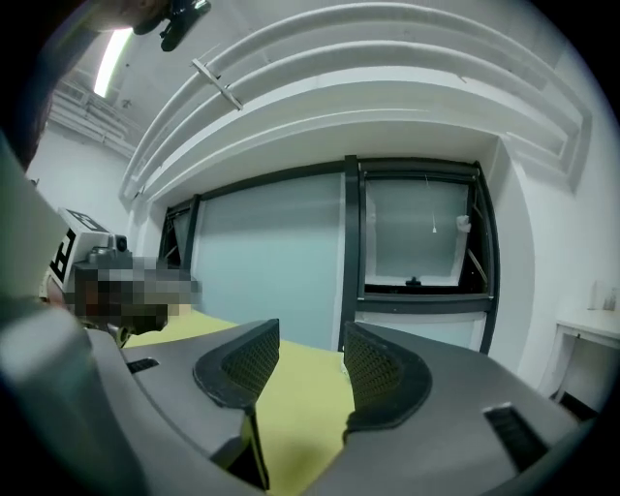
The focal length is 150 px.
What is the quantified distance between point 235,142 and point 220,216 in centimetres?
68.5

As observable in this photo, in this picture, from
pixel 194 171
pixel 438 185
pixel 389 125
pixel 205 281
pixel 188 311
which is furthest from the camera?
pixel 205 281

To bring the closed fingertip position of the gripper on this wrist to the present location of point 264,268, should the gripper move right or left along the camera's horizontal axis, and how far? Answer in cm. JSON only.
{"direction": "left", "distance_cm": 33.2}

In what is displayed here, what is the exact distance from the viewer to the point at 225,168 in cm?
95.6

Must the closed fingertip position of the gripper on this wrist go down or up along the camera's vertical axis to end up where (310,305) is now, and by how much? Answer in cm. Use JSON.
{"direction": "down", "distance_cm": 31.8}

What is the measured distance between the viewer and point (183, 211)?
147.3cm

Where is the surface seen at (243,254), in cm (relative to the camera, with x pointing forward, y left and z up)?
(111.3, 54.3, -4.8)

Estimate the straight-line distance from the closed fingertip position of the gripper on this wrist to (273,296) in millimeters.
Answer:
969

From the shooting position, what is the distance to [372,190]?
0.93 metres

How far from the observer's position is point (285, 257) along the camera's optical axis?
99.9cm

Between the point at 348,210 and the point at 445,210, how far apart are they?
2.317 ft

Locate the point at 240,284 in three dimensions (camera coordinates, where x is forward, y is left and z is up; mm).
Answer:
(1092, 566, -290)

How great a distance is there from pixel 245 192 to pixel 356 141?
978 millimetres

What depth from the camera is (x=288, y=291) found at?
0.97m

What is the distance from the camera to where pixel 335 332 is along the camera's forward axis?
2.740 ft

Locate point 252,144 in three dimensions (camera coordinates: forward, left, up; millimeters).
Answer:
(783, 376, 661)

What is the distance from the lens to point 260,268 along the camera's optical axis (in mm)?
1051

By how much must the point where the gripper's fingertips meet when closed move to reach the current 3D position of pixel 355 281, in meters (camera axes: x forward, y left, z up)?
(0.630, -0.236, -0.120)

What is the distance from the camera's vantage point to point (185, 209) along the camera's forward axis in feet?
4.64

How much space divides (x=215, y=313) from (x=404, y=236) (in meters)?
1.70

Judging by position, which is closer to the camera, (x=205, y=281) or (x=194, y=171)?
(x=194, y=171)

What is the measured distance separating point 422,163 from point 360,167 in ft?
1.28

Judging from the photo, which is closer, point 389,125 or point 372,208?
point 389,125

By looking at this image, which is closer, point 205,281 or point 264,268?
point 264,268

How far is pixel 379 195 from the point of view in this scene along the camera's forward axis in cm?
92.4

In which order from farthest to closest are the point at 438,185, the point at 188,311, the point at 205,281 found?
the point at 205,281 → the point at 438,185 → the point at 188,311

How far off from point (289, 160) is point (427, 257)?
117.0 cm
